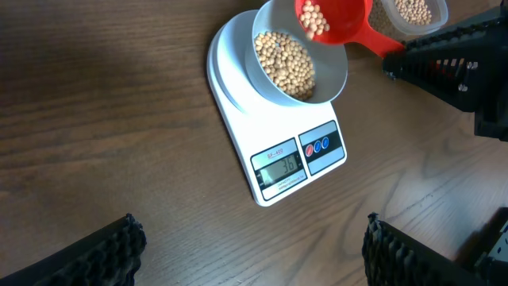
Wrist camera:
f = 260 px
Relative to the gripper, how far over to the left or right is the bowl at (275,19) (cm)?
Answer:
right by 2.3 centimeters
Relative to the gripper, how far over to the left or right is the display at (284,166) (cm)?
Answer:
right by 3.5 centimeters
Relative to the gripper, how far over to the left or right is the scoop at (346,13) (cm)?
Answer:
right by 8.0 centimeters
How far is the bowl at (275,19) beyond where the jaws currently end, along the gripper axis (cm)?
Answer:
approx. 25.7 centimeters
wrist cam says up or down from the tool axis for the scoop at (346,13)?
Answer:
up
The bowl at (275,19) - up or down from the gripper's centerline in the wrist image?
Answer:
up
